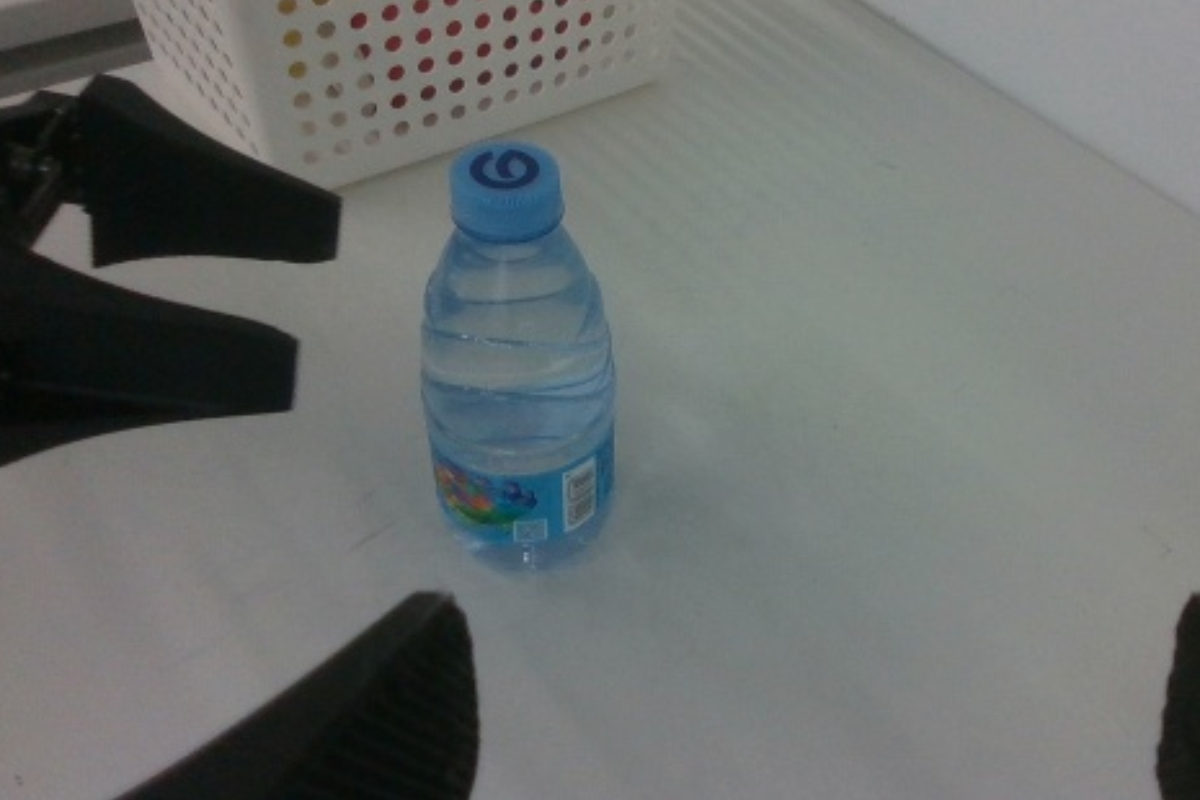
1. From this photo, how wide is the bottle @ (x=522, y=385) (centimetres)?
6.1 centimetres.
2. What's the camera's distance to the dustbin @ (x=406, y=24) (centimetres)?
55.1 centimetres.
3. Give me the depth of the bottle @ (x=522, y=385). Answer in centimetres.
36.5 centimetres.
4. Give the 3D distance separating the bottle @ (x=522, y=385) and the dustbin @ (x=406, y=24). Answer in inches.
10.5 inches.
